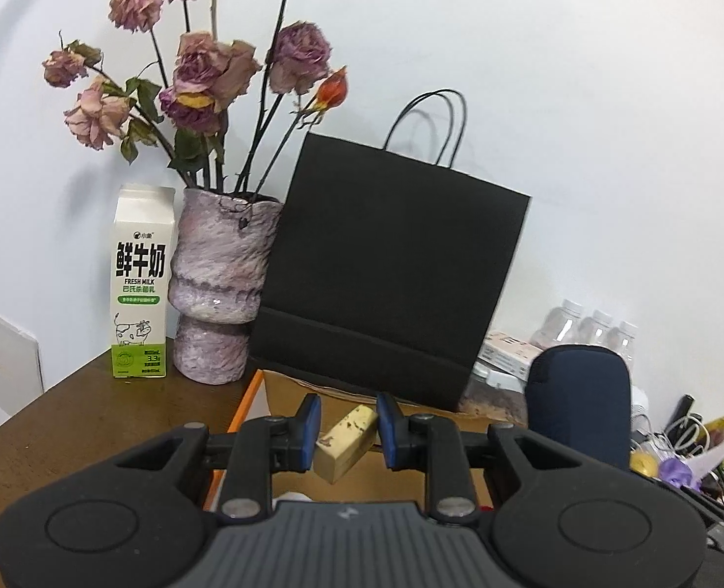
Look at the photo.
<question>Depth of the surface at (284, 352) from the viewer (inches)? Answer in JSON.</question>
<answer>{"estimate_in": 16.2}</answer>
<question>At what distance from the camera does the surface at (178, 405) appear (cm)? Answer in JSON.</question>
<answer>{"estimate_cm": 37.4}</answer>
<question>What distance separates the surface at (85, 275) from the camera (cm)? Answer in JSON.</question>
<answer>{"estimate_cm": 53.3}</answer>
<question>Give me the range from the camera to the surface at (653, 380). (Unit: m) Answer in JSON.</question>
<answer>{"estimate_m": 0.513}</answer>
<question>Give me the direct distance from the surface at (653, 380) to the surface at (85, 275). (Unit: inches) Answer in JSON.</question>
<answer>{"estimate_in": 42.5}</answer>
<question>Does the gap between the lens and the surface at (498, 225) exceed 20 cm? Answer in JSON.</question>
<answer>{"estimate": true}</answer>
